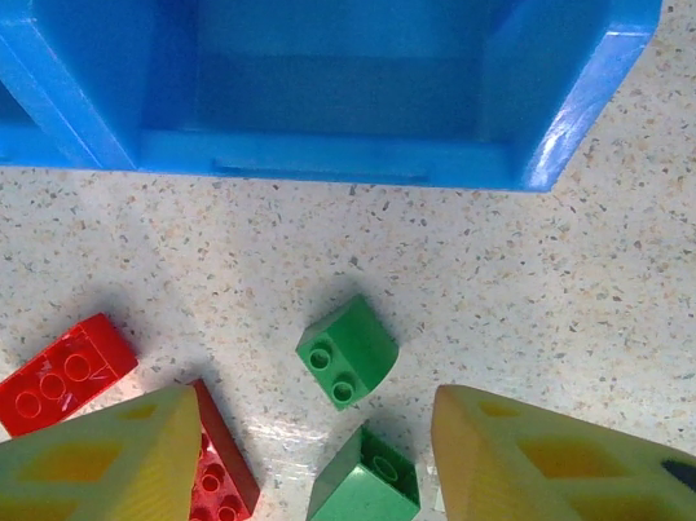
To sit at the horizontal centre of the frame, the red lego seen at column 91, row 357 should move right.
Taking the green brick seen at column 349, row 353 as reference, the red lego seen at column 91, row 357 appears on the left side in the photo.
